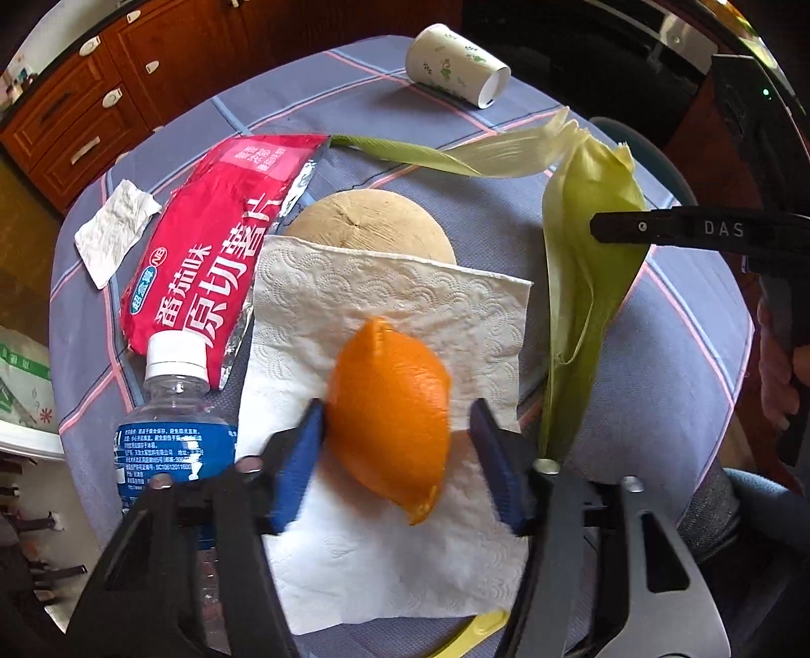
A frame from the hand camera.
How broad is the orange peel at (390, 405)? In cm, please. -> 5.2
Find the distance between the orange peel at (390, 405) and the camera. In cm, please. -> 9.8
